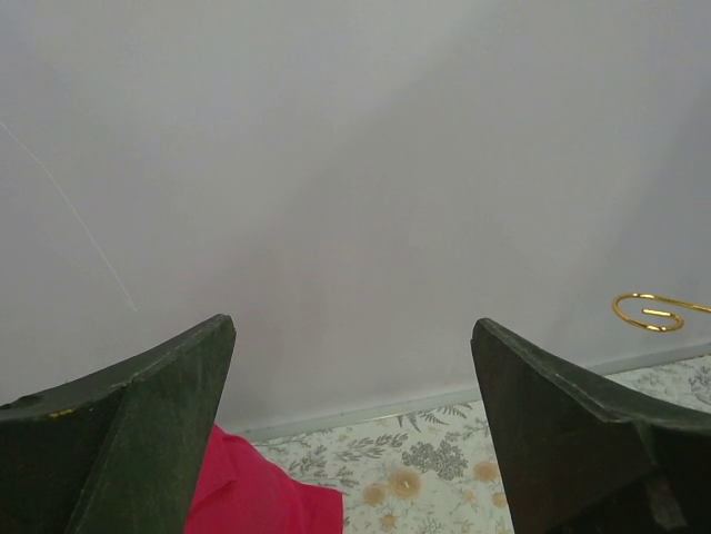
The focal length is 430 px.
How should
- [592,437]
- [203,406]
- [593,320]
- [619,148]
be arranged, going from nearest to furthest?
1. [592,437]
2. [203,406]
3. [619,148]
4. [593,320]

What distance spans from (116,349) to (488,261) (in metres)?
0.492

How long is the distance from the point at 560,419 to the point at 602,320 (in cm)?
67.8

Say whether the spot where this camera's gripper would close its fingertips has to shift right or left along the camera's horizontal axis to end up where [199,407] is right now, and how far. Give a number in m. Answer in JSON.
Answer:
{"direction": "left", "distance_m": 0.040}

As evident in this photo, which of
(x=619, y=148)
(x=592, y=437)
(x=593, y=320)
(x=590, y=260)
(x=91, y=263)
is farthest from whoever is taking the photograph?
(x=593, y=320)

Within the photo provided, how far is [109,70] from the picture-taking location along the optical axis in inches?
15.29

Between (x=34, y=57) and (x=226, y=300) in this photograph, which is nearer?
(x=34, y=57)

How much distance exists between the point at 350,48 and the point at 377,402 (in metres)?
0.489

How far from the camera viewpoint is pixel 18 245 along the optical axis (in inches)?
17.83

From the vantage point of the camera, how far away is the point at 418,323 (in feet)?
1.987

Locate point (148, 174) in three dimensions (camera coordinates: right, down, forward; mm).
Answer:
(-215, -101, 439)

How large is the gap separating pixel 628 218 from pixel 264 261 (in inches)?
19.00

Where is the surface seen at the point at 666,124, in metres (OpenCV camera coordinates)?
(0.371, -0.180, 0.514)

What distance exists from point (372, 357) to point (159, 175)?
36.5cm

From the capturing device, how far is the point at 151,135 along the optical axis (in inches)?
16.58

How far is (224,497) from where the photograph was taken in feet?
1.374

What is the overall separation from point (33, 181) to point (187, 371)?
0.435m

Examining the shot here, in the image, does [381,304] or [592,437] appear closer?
[592,437]

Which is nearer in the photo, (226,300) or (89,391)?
(89,391)

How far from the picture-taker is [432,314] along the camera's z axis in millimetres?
602

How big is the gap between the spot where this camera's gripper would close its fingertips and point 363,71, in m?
0.354

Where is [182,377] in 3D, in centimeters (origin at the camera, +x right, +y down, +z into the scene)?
(-4.4, 2.6, 10.8)

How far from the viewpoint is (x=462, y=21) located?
0.421 metres

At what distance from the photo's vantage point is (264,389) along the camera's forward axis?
2.035 feet

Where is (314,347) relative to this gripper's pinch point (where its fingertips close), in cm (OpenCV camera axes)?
(-5.6, 8.4, 44.7)

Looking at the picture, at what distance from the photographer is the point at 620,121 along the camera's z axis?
0.503 meters

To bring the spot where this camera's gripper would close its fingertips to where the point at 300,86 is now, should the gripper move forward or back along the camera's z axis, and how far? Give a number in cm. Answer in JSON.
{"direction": "forward", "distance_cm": 27.4}
